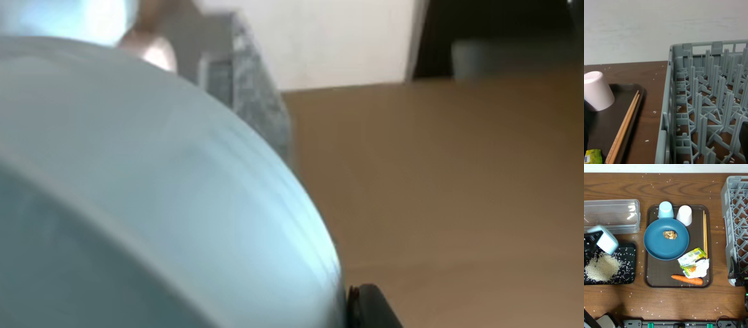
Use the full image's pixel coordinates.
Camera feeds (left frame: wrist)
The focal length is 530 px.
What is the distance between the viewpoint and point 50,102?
0.231 ft

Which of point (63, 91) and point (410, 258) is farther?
point (410, 258)

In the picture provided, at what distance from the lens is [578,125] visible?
1106 millimetres

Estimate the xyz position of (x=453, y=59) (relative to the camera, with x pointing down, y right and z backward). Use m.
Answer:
(-0.240, 0.374, -1.190)

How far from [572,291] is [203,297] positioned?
1157 millimetres

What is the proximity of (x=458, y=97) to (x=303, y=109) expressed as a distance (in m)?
0.355

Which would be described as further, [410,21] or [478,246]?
[478,246]

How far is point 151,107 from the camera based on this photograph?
8.3 cm

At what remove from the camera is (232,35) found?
2.155 feet

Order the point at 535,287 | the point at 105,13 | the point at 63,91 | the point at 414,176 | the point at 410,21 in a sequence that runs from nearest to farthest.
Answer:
the point at 63,91 < the point at 105,13 < the point at 410,21 < the point at 535,287 < the point at 414,176

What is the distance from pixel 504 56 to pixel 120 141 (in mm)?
1233

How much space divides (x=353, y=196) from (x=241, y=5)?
0.510 metres

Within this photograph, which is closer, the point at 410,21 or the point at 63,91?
the point at 63,91

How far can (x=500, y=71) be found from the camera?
116.6cm

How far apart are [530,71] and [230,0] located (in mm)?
712

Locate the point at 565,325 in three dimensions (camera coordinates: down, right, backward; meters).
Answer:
(0.318, 0.538, -1.028)

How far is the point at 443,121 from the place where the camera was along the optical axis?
1.173m

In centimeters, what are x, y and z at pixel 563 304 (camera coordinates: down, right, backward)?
(28.0, 54.1, -103.8)

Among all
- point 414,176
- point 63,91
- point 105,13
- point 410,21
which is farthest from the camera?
point 414,176

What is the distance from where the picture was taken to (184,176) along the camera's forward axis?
0.246ft

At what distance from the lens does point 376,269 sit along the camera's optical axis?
113.2 centimetres

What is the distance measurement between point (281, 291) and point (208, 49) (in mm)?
608

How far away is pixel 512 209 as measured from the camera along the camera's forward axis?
1.102 meters
